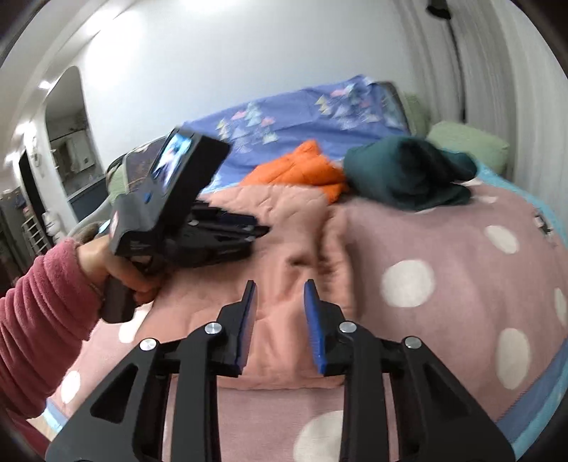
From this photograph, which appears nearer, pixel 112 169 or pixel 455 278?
pixel 455 278

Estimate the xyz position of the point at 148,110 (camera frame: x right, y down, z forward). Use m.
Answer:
(-1.026, -0.929, 1.269)

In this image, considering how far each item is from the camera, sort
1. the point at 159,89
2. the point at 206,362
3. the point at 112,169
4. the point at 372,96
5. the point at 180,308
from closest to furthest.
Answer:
the point at 206,362, the point at 180,308, the point at 372,96, the point at 159,89, the point at 112,169

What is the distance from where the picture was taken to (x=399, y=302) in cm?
21.3

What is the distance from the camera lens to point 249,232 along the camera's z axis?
20.1 cm

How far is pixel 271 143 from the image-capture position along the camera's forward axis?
116.1 centimetres

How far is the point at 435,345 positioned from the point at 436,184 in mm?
309

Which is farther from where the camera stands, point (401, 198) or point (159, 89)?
point (159, 89)

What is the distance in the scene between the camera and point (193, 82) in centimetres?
117.8

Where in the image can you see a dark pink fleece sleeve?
(43,313)

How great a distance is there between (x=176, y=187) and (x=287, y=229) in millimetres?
120

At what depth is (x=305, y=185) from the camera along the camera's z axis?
0.462 m

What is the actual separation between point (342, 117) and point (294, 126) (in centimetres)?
28.0

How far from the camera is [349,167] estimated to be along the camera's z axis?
509 millimetres

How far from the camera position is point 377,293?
0.770ft

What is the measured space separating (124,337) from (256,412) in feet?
0.749

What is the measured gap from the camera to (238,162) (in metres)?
1.195

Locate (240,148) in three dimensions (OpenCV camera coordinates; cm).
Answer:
(-24.0, -47.7, 119.2)
